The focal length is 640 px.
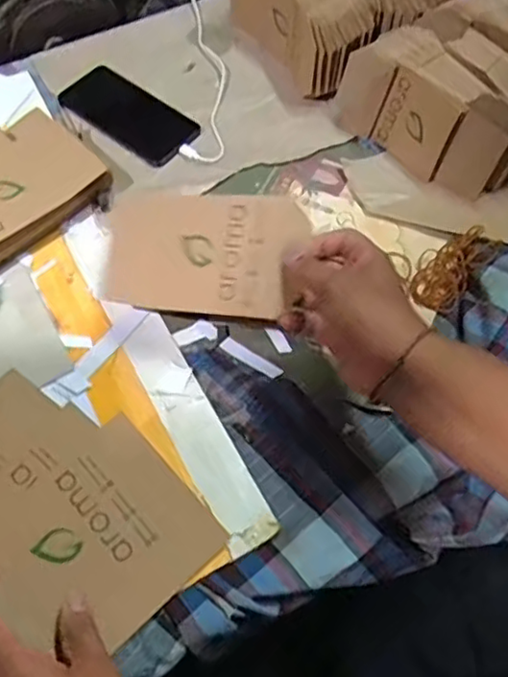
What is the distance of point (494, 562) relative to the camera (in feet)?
1.96

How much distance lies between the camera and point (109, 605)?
1.525ft

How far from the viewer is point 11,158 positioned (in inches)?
25.65

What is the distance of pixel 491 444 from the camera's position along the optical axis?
0.40 meters

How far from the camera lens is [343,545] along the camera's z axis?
50.7cm

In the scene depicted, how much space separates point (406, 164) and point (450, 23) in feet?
0.51

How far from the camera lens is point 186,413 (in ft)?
1.81

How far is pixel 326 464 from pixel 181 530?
0.413ft

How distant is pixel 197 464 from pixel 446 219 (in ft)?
1.19

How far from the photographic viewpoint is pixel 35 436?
506 millimetres

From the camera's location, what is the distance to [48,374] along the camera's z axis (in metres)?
0.58

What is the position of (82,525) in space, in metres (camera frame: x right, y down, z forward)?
(-0.127, 0.138, 0.480)

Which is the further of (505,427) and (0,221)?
(0,221)

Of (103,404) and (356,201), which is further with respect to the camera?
(356,201)

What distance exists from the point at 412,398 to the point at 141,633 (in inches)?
9.87

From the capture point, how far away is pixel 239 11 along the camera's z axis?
782 mm

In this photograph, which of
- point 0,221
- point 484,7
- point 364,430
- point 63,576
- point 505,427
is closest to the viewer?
point 505,427

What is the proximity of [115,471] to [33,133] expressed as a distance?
0.39 meters

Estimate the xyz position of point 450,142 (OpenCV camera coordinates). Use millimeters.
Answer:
(207, -206, 658)

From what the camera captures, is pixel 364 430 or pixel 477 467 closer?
pixel 477 467

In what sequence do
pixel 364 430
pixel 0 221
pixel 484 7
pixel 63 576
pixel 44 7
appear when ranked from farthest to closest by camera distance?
pixel 44 7 → pixel 484 7 → pixel 0 221 → pixel 364 430 → pixel 63 576

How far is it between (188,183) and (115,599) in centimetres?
42.5

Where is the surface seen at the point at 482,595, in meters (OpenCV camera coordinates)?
(0.203, 0.228, 0.581)
